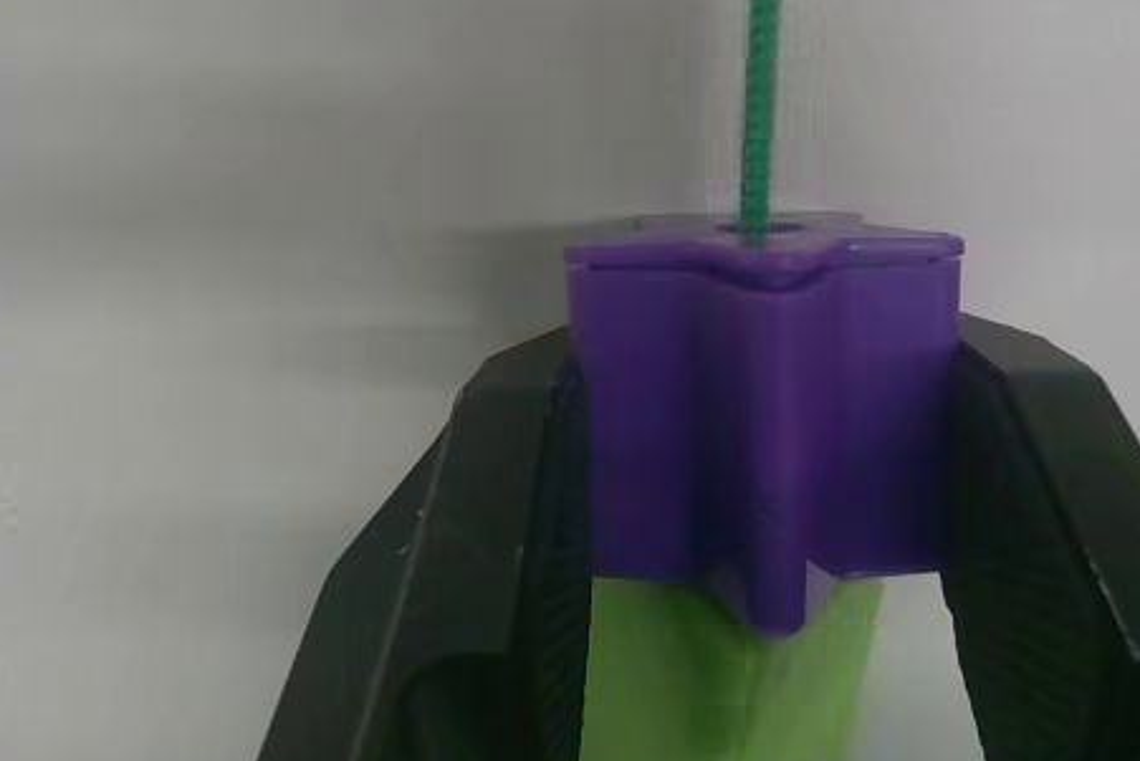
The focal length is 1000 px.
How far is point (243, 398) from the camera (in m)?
0.114
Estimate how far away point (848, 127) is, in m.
0.106
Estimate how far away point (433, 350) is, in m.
0.113
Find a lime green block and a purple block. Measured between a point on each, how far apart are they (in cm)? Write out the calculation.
Lime green block: at (719, 726), depth: about 9.2 cm
Purple block: at (769, 372), depth: about 7.5 cm
Difference across the image: about 3.5 cm
Depth difference = 9.2 - 7.5 = 1.7 cm
Straight-line distance = sqrt(difference across the image^2 + depth difference^2) = sqrt(3.5^2 + 1.7^2) = 3.9 cm
